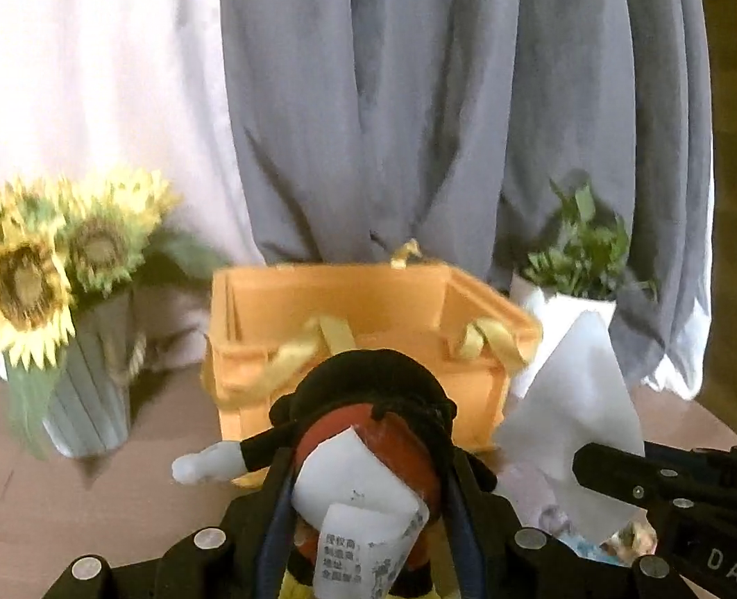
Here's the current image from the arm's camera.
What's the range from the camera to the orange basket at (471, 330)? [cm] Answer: 33.4 cm.
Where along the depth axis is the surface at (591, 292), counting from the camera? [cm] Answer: 49.3 cm.
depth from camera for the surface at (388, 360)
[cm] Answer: 14.2 cm.
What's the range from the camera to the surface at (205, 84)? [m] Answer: 0.431 m.
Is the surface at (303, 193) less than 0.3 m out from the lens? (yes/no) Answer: No.
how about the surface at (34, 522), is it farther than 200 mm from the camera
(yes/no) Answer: Yes.
